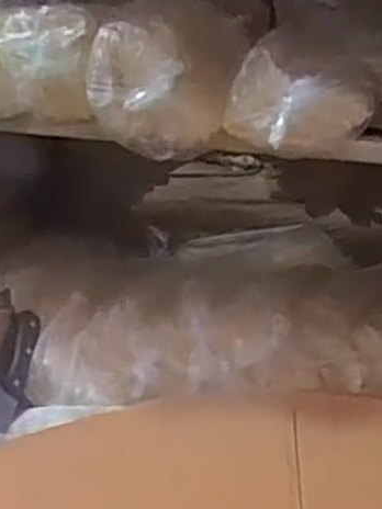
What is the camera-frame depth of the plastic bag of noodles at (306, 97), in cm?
80.9
